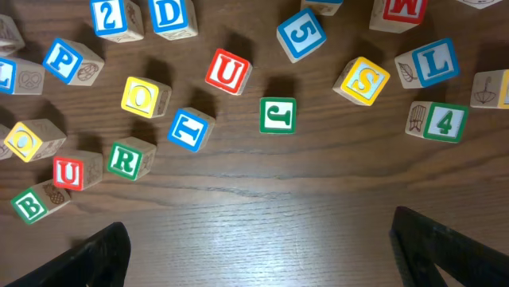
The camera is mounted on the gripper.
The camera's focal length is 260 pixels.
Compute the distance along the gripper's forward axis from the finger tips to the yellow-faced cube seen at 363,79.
13.8 centimetres.

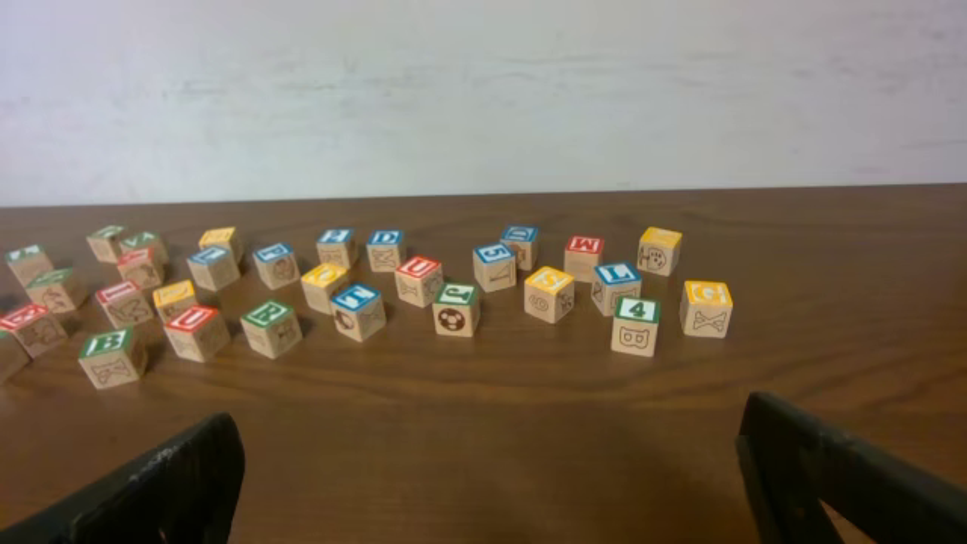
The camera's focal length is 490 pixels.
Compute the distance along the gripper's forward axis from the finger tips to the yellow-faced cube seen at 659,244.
33.1 centimetres.

